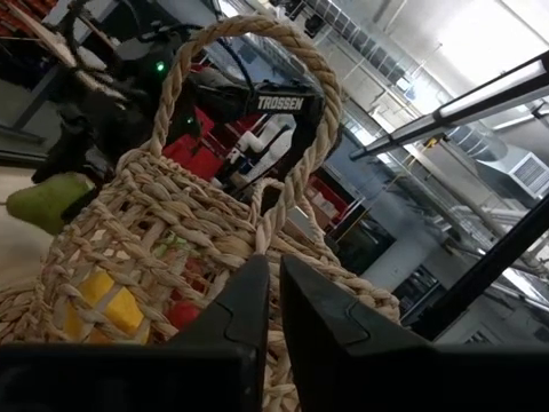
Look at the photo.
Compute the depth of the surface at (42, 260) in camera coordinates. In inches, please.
16.6
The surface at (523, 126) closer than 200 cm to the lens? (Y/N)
N
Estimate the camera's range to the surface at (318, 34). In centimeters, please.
385.4
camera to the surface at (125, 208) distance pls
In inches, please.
8.4
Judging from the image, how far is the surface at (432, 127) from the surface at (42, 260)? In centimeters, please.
274.2
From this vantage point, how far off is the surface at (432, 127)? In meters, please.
2.704
